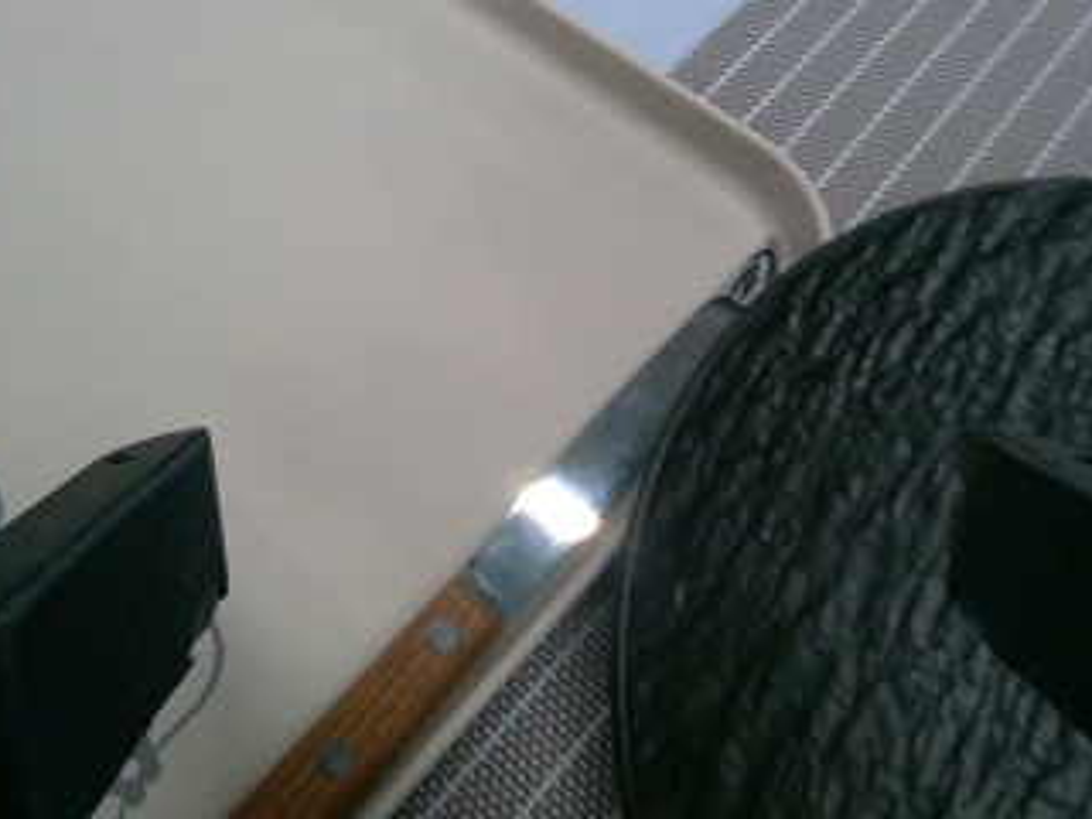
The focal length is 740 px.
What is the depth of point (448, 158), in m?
0.186
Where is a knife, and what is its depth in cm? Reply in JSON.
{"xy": [322, 779], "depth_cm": 12.6}
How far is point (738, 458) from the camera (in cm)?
13.9
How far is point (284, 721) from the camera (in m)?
0.141
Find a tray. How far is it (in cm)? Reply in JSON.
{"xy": [325, 230], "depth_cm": 17.9}
